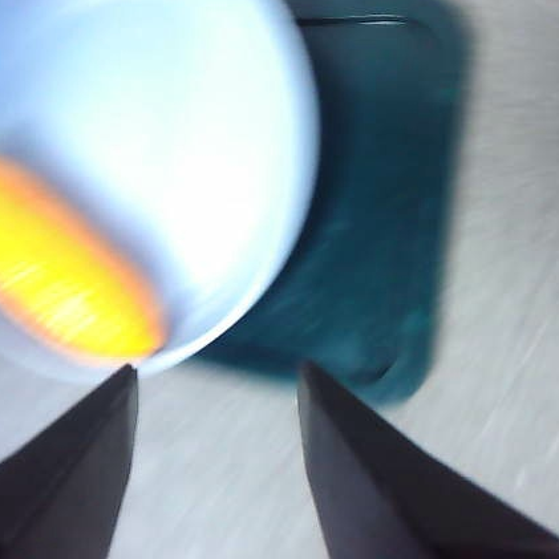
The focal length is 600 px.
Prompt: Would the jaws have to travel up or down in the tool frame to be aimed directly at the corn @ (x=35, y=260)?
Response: down

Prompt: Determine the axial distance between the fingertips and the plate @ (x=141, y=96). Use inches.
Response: 7.0 in

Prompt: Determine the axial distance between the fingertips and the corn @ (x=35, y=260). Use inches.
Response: 5.0 in

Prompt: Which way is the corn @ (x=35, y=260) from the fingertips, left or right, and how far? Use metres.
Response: left: 0.076 m

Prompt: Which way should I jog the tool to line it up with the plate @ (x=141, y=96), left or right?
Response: left

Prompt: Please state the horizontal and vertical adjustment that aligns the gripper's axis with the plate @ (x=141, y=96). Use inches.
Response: left: 1.4 in and up: 1.3 in

